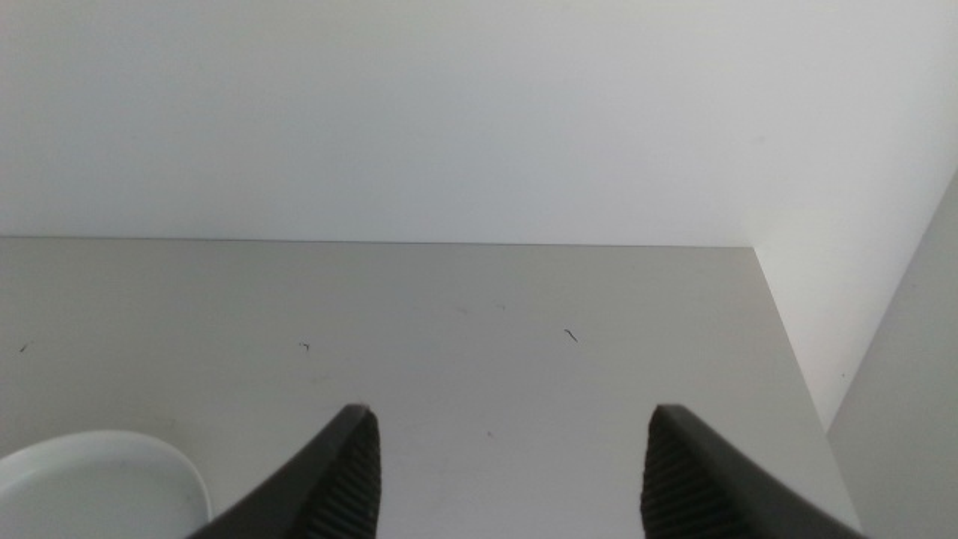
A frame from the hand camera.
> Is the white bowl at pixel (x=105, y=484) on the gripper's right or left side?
left
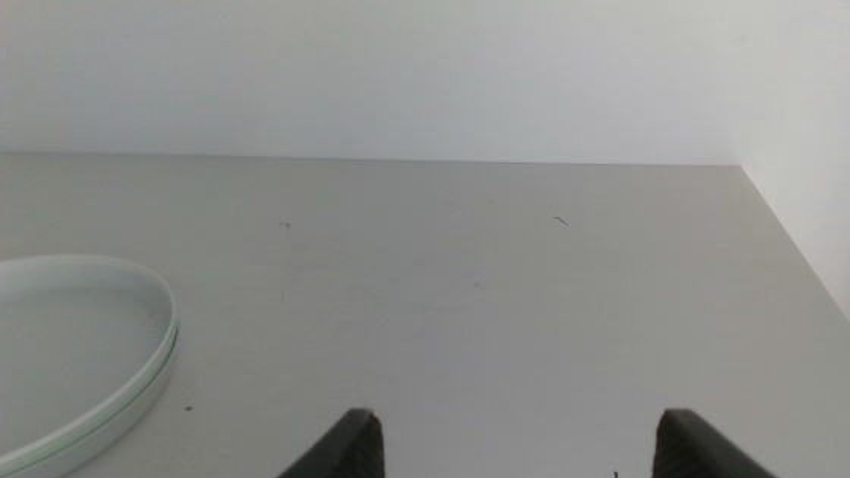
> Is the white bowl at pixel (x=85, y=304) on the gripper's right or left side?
left
